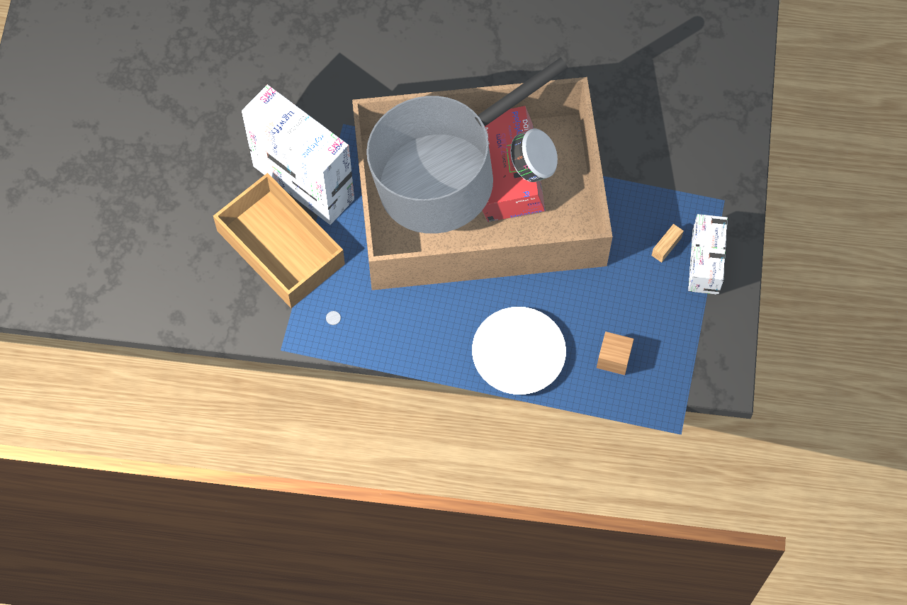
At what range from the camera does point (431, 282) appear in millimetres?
3148

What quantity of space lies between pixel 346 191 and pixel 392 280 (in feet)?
0.571

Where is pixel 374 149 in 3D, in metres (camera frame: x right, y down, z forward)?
(-0.131, -0.253, 3.098)

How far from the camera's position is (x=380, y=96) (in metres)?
3.293

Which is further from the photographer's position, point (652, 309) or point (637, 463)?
point (637, 463)

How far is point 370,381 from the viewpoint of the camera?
12.374 feet

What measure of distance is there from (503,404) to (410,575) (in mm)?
805

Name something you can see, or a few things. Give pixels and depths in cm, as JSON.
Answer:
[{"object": "coin", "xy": [333, 318], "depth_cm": 312.9}]

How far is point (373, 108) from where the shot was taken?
317.2 centimetres

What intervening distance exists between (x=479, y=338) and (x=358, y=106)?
1.462 feet

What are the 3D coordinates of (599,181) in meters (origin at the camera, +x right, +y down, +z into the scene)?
(0.241, -0.200, 3.097)

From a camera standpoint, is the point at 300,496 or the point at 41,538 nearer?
the point at 300,496

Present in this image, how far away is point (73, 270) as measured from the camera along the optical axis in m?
3.163

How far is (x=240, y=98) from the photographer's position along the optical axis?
3.290 metres

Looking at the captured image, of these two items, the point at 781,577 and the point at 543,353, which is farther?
the point at 781,577

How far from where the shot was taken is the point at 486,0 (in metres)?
3.369

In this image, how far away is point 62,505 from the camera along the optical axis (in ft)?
9.390

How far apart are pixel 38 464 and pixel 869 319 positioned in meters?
1.862
